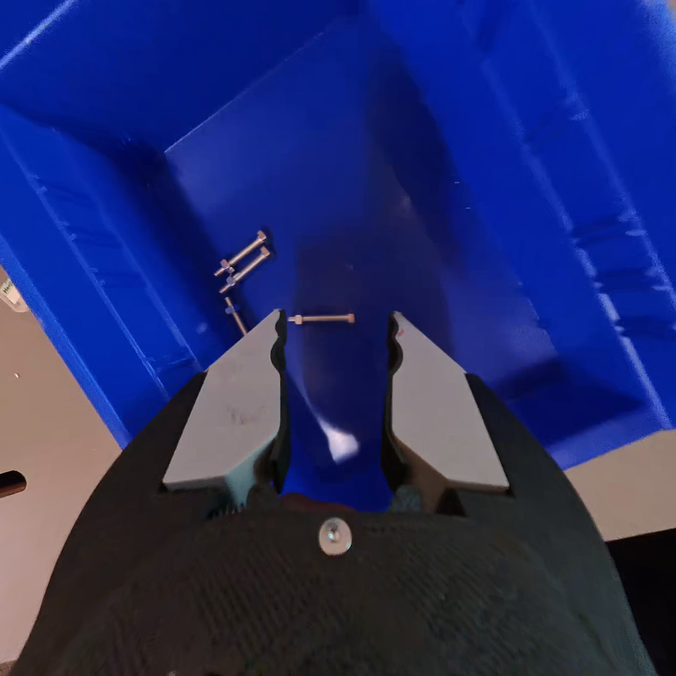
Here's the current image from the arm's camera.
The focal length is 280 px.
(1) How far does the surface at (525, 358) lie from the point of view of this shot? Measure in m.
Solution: Depth: 0.187 m.
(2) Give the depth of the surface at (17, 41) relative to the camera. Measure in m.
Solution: 0.115 m, roughly.
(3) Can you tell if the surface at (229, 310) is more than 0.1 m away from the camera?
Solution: yes
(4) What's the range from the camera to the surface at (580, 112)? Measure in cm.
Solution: Estimated at 10.1 cm.
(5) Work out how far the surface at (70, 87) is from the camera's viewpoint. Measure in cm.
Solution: Close to 13.7 cm.
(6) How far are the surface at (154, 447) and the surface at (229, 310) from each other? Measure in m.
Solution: Estimated: 0.136 m.
